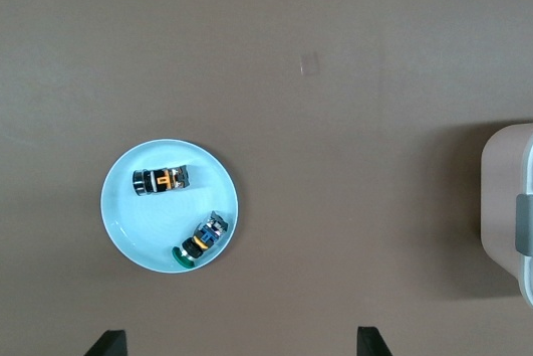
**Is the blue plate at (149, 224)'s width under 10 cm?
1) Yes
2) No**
2

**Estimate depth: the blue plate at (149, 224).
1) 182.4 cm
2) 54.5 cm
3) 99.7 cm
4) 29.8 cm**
2

